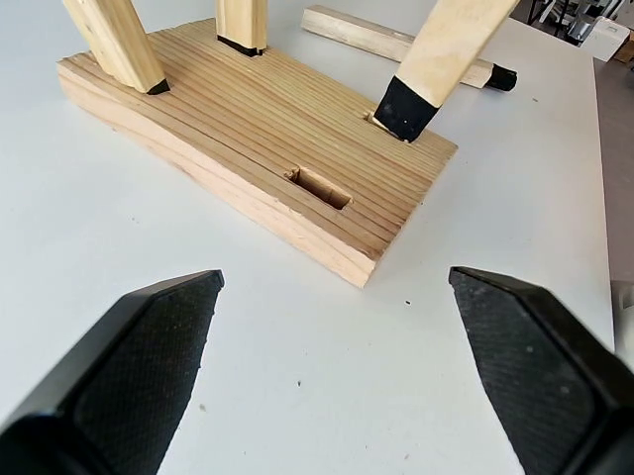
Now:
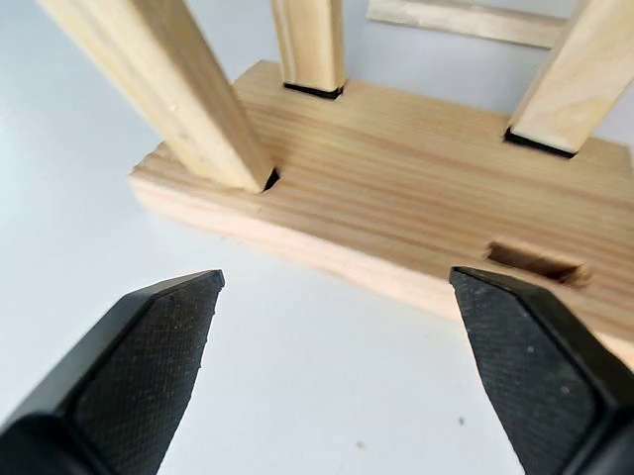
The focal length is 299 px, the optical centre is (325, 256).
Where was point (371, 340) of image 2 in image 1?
[239, 315]
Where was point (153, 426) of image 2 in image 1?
on the gripper
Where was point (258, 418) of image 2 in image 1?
hidden
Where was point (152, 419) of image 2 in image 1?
on the gripper
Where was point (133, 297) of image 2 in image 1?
on the gripper
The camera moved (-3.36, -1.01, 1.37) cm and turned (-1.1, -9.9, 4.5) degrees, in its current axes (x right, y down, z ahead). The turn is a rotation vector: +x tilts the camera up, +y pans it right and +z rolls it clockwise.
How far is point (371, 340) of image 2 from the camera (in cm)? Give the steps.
Same point in image 1: (239, 315)
Lens distortion: small
Without the rotation = (239, 315) rotated by (1.1, 9.9, -4.5) degrees = (297, 312)
Shift in x = 297 - 371 = -74 px
Pixels from centre = 297 - 325 = -28 px
Depth = (focal length * move right - pixels from centre * move ahead) / shift = (299 * (-3.36) - (-28) * 1.37) / (-74) = (-1004.64 - (-38.36)) / (-74) = -966.28 / (-74) = 13.1 cm
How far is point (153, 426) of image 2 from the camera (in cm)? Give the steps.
Same point in image 1: it moves with the camera, so can't triangulate
Depth: about 6.4 cm
